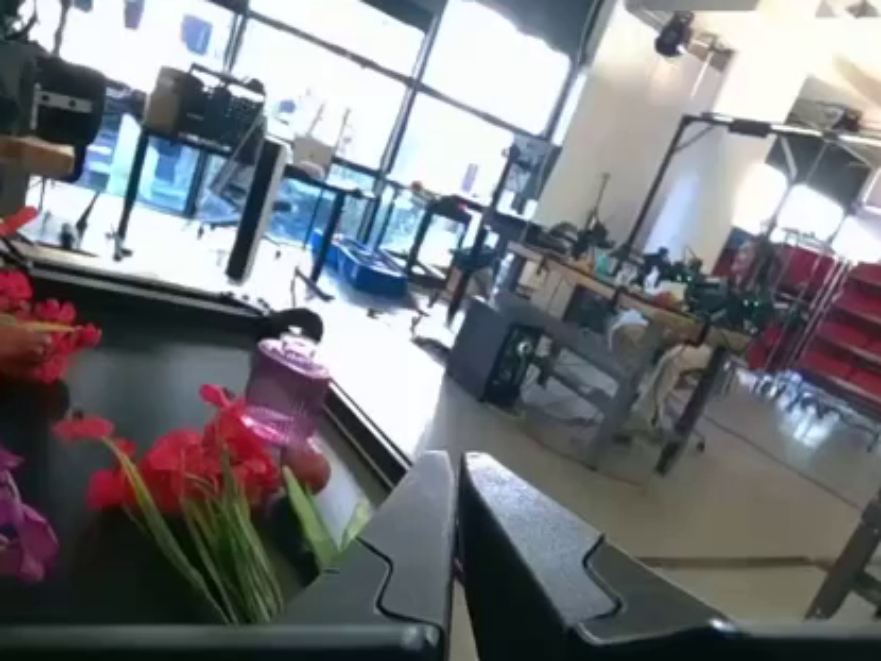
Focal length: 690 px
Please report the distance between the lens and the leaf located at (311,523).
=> around 42.8 cm
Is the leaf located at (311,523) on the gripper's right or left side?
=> left
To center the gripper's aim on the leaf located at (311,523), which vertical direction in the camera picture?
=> down
